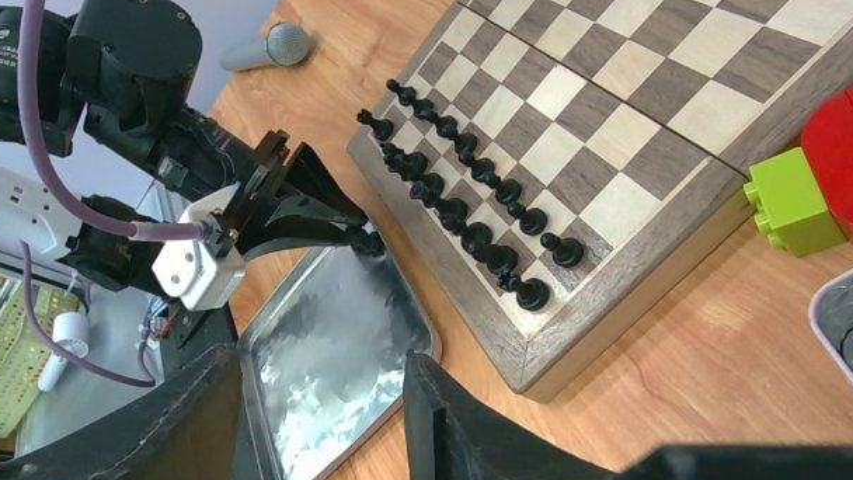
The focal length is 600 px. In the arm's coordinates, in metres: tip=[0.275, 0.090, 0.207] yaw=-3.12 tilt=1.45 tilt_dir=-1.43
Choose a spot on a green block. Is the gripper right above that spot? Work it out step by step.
Green block: at (793, 221)
Spot straight below the gripper: (618, 476)
Gap right in the image ≈ 0.093 m
Gap up in the image ≈ 0.080 m
Image right, in the arm's axes = (cos(yaw), sin(yaw)) = (cos(-3.12), sin(-3.12)) = (-1.000, -0.022)
Image up, in the arm's axes = (-sin(yaw), cos(yaw)) = (0.022, -1.000)
Move = gap right * image right + gap up * image up = 0.093 * (-1.000, -0.022) + 0.080 * (0.022, -1.000) = (-0.091, -0.082) m
New position = tip + move = (0.275, 0.090) + (-0.091, -0.082) = (0.184, 0.008) m
Distance to move = sqrt((-0.091)^2 + (-0.082)^2) = 0.122 m
Lined up (within 0.02 m)? 0.122 >= 0.02, so no
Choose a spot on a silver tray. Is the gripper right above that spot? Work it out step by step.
Silver tray: at (338, 326)
Spot straight below the gripper: (618, 476)
Gap right in the image ≈ -0.199 m
Gap up in the image ≈ 0.152 m
Image right, in the arm's axes = (cos(yaw), sin(yaw)) = (cos(-3.12), sin(-3.12)) = (-1.000, -0.022)
Image up, in the arm's axes = (-sin(yaw), cos(yaw)) = (0.022, -1.000)
Move = gap right * image right + gap up * image up = -0.199 * (-1.000, -0.022) + 0.152 * (0.022, -1.000) = (0.202, -0.148) m
New position = tip + move = (0.275, 0.090) + (0.202, -0.148) = (0.477, -0.058) m
Distance to move = sqrt(0.202^2 + (-0.148)^2) = 0.250 m
Lined up (within 0.02 m)? 0.250 >= 0.02, so no
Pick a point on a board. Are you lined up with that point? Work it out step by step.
Board: at (632, 70)
Spot straight below the gripper: (618, 476)
Gap right in the image ≈ 0.056 m
Gap up in the image ≈ 0.202 m
Image right, in the arm's axes = (cos(yaw), sin(yaw)) = (cos(-3.12), sin(-3.12)) = (-1.000, -0.022)
Image up, in the arm's axes = (-sin(yaw), cos(yaw)) = (0.022, -1.000)
Move = gap right * image right + gap up * image up = 0.056 * (-1.000, -0.022) + 0.202 * (0.022, -1.000) = (-0.052, -0.203) m
New position = tip + move = (0.275, 0.090) + (-0.052, -0.203) = (0.223, -0.113) m
Distance to move = sqrt((-0.052)^2 + (-0.203)^2) = 0.210 m
Lined up (within 0.02 m)? 0.210 >= 0.02, so no
